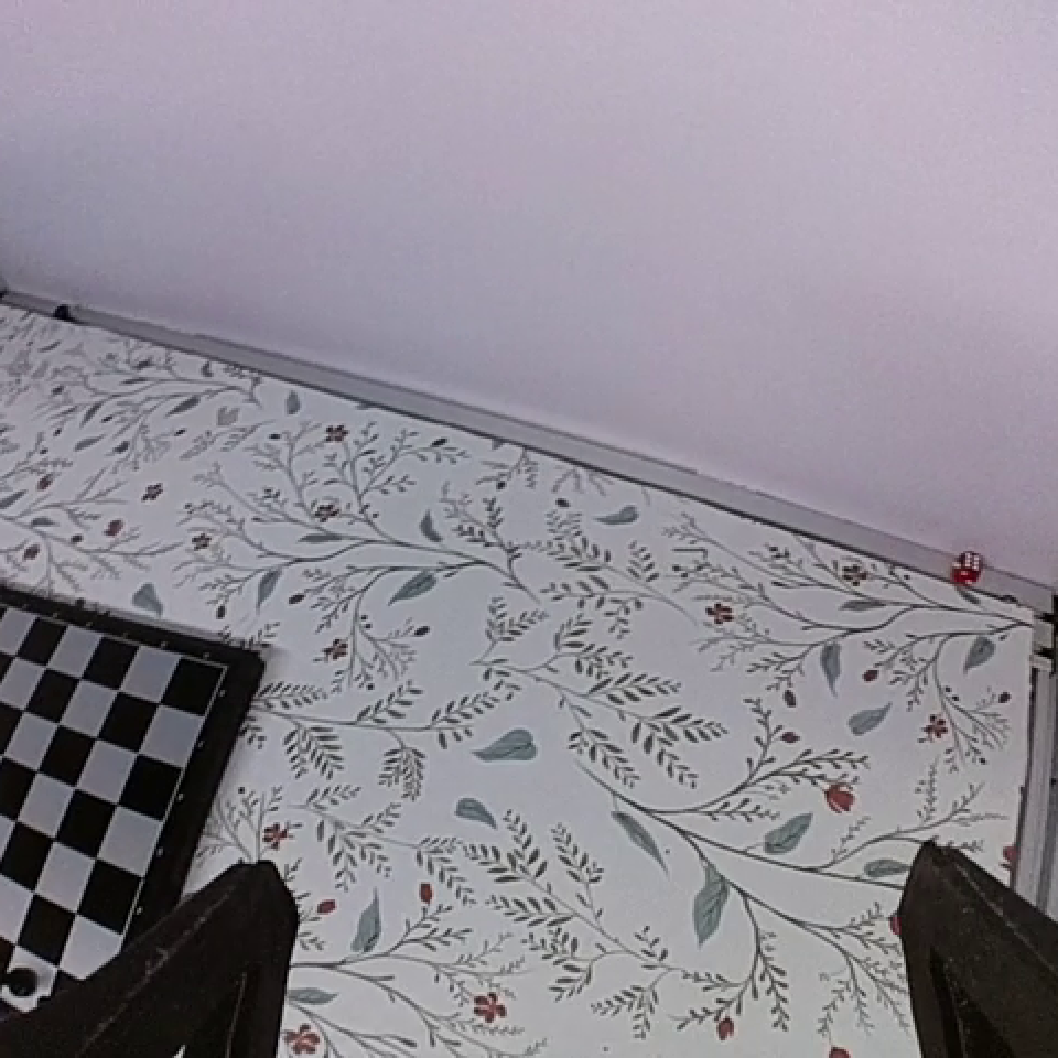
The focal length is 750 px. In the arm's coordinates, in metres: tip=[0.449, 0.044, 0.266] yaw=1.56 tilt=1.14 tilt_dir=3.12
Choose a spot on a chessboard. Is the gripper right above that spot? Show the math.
Chessboard: at (54, 737)
Spot straight below the gripper: (583, 1012)
Error right in the picture ≈ -0.303 m
Error up in the picture ≈ 0.116 m
Picture right, in the arm's axes = (cos(yaw), sin(yaw)) = (cos(1.56), sin(1.56)) = (0.011, 1.000)
Picture up, in the arm's axes = (-sin(yaw), cos(yaw)) = (-1.000, 0.011)
Move = error right × picture right + error up × picture up = -0.303 × (0.011, 1.000) + 0.116 × (-1.000, 0.011) = (-0.119, -0.302) m
Target = tip + move = (0.449, 0.044) + (-0.119, -0.302) = (0.330, -0.258) m
Length of the move = √((-0.119)² + (-0.302)²) = 0.325 m
Lined up (within 0.02 m)? 0.325 ≥ 0.02, so no
